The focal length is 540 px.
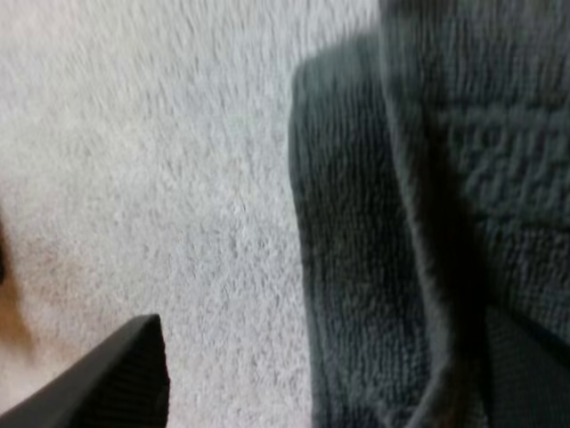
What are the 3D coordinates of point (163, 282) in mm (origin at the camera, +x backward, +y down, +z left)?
(-250, 27, 59)

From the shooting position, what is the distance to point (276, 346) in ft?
0.708

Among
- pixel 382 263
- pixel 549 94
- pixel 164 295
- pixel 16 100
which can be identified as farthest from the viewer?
pixel 16 100

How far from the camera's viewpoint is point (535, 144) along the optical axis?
0.120 metres

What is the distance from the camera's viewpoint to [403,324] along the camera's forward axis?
14.5 centimetres

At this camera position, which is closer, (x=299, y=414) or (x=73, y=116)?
(x=299, y=414)

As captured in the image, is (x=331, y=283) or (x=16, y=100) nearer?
(x=331, y=283)

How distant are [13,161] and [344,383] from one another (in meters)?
0.236

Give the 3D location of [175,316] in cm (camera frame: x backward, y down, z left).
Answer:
(-25.1, 4.4, 5.4)

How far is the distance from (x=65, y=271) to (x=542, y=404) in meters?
0.274

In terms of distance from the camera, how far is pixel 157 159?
0.231 m

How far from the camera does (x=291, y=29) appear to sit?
0.572 feet

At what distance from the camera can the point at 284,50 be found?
17.8 centimetres

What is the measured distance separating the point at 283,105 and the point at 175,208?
75 millimetres

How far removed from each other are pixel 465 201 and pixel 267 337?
0.113 meters

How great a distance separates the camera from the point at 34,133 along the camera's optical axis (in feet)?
0.936

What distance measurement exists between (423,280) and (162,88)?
135 mm

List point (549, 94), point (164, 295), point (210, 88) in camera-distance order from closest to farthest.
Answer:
point (549, 94) → point (210, 88) → point (164, 295)

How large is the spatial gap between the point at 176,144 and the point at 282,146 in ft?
0.182

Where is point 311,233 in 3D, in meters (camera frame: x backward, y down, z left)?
(-0.159, 0.003, -0.006)

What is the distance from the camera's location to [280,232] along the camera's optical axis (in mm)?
199

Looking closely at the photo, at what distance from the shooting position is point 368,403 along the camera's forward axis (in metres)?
0.160

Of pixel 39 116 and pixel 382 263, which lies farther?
pixel 39 116
